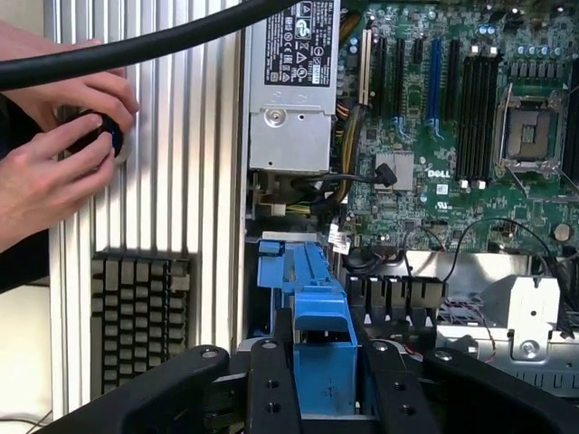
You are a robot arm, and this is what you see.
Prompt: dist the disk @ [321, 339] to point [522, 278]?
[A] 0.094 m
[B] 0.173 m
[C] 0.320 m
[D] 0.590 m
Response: C

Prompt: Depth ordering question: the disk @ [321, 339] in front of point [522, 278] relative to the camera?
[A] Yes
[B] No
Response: A

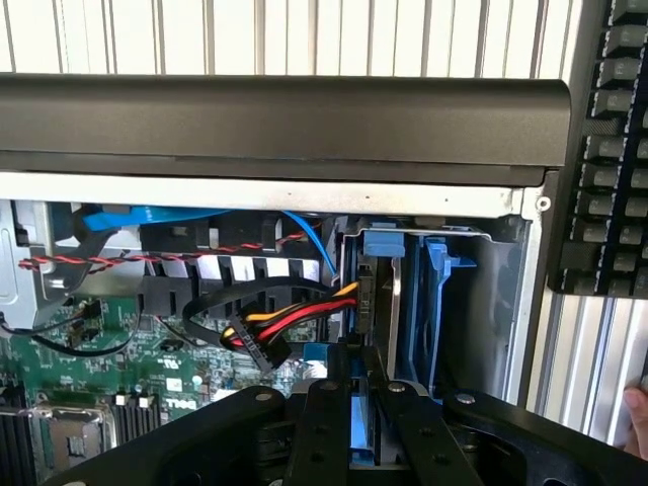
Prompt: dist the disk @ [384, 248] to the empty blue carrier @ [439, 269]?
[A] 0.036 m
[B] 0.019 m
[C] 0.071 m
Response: A

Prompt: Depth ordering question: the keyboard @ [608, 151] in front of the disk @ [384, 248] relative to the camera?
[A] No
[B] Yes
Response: A

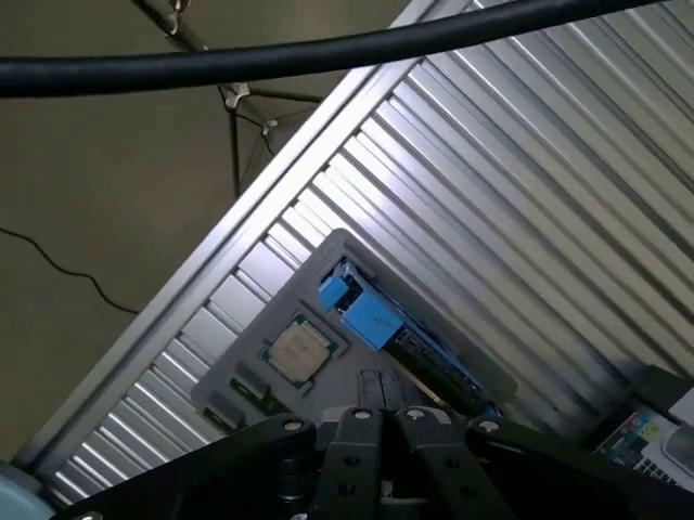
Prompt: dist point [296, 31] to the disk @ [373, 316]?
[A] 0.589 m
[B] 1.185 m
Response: B

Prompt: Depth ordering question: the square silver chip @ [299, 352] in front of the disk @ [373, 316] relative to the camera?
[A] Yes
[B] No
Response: B

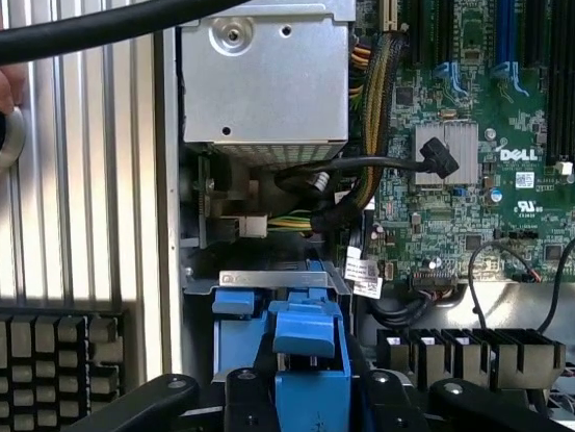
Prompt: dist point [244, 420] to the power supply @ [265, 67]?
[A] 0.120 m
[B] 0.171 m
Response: A

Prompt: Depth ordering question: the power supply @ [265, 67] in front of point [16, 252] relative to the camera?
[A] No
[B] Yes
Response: B

